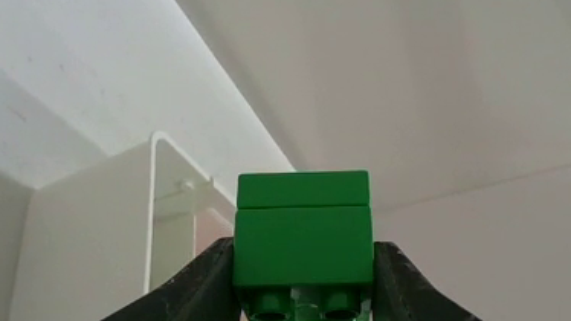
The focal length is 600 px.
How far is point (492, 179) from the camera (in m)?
1.049
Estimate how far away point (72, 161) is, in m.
0.393
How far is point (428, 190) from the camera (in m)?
1.057
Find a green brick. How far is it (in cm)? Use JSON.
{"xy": [300, 187], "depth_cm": 14.1}
